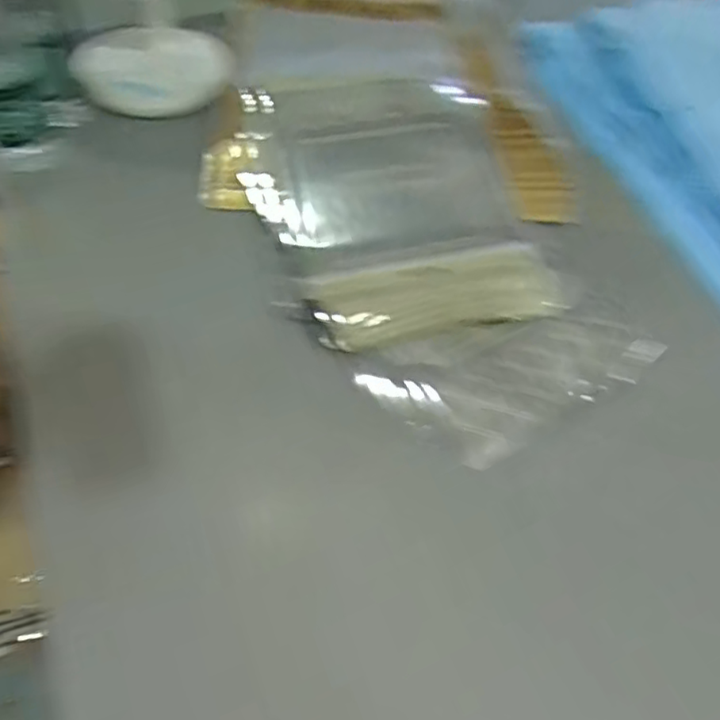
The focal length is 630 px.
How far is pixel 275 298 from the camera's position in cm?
46.7

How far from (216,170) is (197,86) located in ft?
0.38

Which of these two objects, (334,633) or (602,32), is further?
(602,32)

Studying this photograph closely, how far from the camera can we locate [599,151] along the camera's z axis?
0.57 meters

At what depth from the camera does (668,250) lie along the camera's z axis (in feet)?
1.71

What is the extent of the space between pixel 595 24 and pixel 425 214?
386 millimetres

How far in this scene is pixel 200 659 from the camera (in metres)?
0.38

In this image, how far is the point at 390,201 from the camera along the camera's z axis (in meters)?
0.51

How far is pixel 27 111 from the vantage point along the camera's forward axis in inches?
19.79

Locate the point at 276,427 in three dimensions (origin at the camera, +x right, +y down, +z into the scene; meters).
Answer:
(-0.057, 0.046, 0.428)

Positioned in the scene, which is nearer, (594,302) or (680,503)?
(680,503)

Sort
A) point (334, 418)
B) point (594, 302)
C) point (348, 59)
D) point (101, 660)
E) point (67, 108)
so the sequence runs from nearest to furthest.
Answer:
point (101, 660), point (334, 418), point (594, 302), point (67, 108), point (348, 59)

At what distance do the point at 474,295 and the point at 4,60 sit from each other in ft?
1.37

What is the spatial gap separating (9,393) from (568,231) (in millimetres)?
449

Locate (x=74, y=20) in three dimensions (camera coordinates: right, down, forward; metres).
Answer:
(-0.278, -0.331, 0.610)

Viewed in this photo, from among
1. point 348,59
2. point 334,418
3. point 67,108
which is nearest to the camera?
point 334,418

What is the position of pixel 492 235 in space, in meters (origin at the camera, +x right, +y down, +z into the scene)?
(0.104, -0.098, 0.494)

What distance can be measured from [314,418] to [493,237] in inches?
7.99

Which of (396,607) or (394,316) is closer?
(396,607)

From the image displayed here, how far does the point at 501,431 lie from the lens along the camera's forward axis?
412 millimetres

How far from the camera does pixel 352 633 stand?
0.40m

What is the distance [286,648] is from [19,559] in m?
0.35

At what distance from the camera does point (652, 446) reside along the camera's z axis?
40.5cm
